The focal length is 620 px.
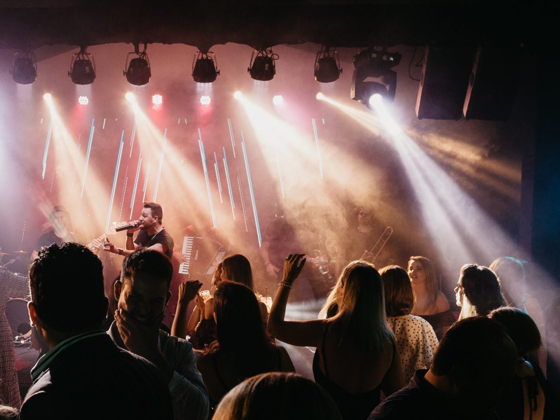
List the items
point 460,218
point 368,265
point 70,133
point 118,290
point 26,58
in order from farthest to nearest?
point 70,133 > point 460,218 > point 26,58 > point 118,290 > point 368,265

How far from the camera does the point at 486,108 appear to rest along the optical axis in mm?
7156

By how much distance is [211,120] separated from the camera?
46.7 ft

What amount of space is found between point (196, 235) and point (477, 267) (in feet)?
30.3

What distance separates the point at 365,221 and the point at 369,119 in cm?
200

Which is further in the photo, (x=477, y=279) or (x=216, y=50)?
(x=216, y=50)

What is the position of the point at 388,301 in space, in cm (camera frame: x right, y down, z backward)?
(63, 56, -382)

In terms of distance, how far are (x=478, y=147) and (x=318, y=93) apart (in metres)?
3.43

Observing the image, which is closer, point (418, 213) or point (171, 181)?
point (418, 213)

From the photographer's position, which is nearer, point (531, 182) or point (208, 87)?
point (531, 182)

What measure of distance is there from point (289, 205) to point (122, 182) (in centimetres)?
406

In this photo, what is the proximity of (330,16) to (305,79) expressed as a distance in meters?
7.38

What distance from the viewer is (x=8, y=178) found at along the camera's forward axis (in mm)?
10568

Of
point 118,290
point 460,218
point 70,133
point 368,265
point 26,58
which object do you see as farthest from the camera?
point 70,133

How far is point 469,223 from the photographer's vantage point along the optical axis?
11.4 m

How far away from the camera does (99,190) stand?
14.0 metres

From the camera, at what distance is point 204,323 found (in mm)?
3681

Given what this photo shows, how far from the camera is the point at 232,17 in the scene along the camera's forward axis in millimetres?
5861

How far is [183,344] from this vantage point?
107 inches

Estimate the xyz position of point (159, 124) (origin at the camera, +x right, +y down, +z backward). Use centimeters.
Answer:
(-279, -193, -1416)

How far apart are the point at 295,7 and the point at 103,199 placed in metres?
9.22

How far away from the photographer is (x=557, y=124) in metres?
7.09

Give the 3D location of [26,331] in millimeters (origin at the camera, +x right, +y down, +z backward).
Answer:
(-2421, 1150, -5528)
